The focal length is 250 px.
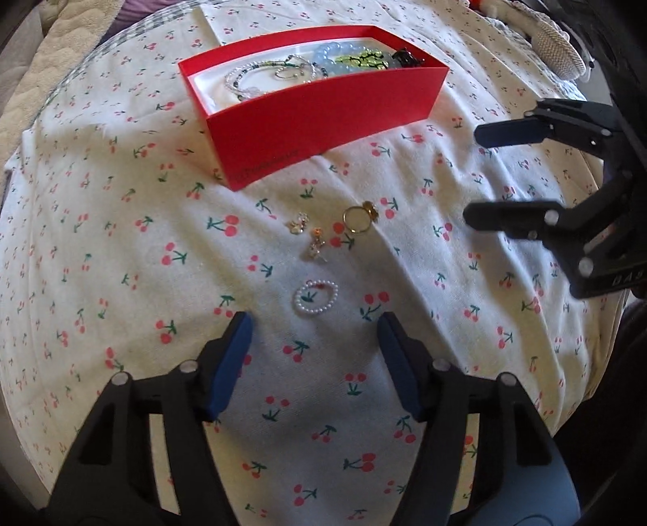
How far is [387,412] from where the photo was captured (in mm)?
104

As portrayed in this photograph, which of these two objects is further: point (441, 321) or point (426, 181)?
point (426, 181)

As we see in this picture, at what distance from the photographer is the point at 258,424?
0.318ft

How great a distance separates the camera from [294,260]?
13.1cm

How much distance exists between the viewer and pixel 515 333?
0.381 feet

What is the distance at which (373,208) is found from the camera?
0.461ft

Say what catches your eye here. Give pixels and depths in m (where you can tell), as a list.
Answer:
- red box (323, 117): 0.127 m
- white pearl ring (316, 297)
- cherry-print cloth (161, 283): 0.117 m
- gold ring (358, 218)

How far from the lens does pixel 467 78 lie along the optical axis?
21.0cm

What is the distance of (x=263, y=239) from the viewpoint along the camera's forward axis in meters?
0.132

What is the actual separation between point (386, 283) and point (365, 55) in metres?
0.164

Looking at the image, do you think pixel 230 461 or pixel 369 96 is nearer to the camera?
pixel 230 461

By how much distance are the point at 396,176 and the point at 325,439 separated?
0.159m

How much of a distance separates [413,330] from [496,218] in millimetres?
72

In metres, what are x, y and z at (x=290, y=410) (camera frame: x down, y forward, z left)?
(0.074, 0.101, 0.011)

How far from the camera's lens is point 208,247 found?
0.413 ft

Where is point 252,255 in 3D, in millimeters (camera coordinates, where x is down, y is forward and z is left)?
(0, 128, 32)

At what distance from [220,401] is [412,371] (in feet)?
0.206

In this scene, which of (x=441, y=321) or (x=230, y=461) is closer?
(x=230, y=461)
